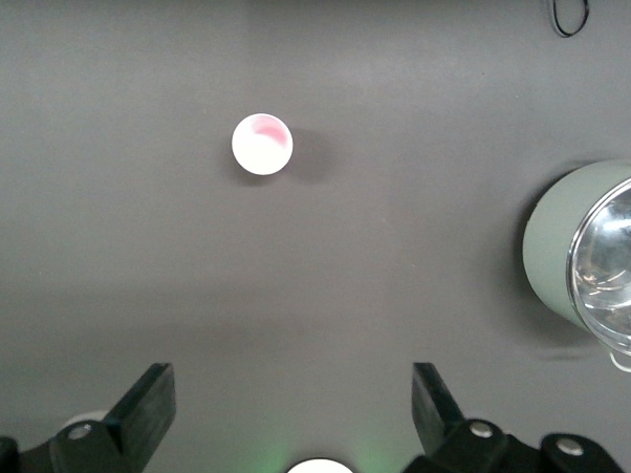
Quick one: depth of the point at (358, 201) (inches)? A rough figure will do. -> I'd estimate 24in.
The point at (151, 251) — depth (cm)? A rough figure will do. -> I'd estimate 63cm.
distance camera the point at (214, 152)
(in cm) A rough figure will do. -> Estimated at 60cm.
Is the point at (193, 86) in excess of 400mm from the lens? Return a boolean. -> true
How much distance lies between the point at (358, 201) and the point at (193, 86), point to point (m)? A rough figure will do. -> roughly 0.30m
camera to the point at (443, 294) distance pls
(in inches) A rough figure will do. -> Its depth is about 26in.
